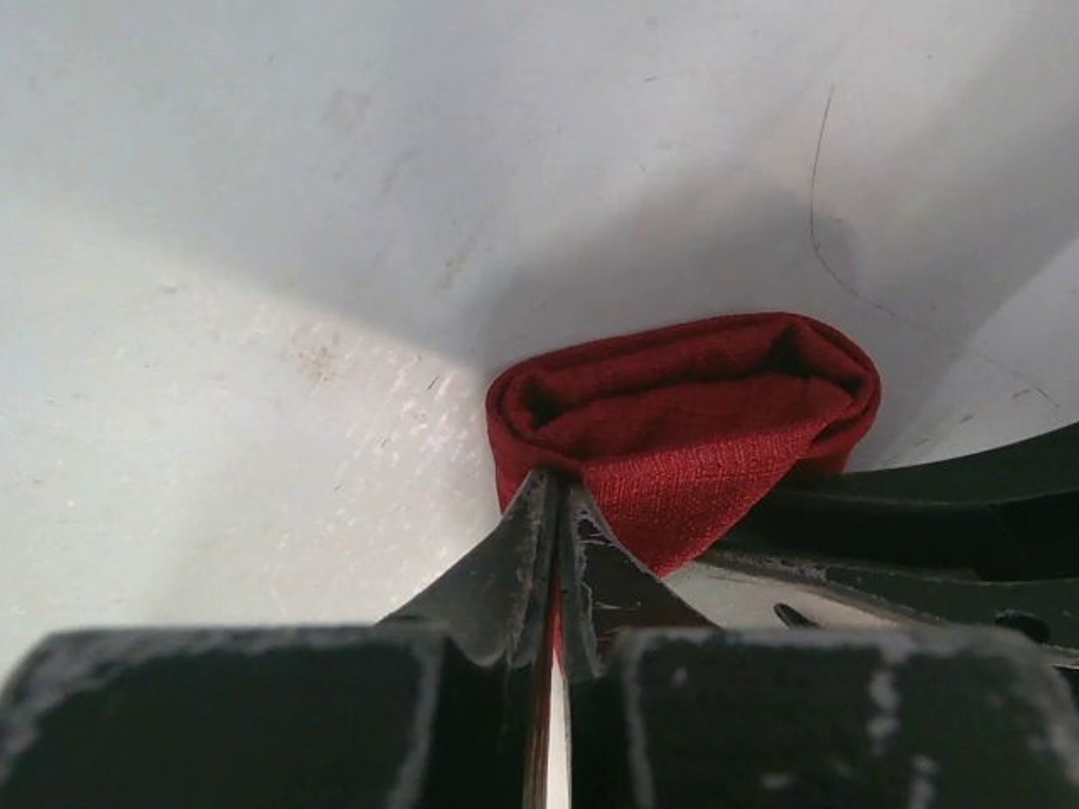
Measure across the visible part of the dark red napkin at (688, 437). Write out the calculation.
Actual span ≈ 4.7 cm
Endpoints: (667, 327), (709, 543)
Span in the image = √((709 − 667)² + (543 − 327)²) = 220 px
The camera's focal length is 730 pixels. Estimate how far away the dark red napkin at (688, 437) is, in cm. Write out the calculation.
Depth = focal length × actual span ÷ span in the image = 730 × 4.7 ÷ 220 = 15.6 cm
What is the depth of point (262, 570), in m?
0.167
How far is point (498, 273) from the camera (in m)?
0.136
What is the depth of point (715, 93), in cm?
12.7
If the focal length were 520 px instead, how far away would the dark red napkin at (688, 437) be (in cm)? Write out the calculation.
Depth = focal length × actual span ÷ span in the image = 520 × 4.7 ÷ 220 = 11.1 cm
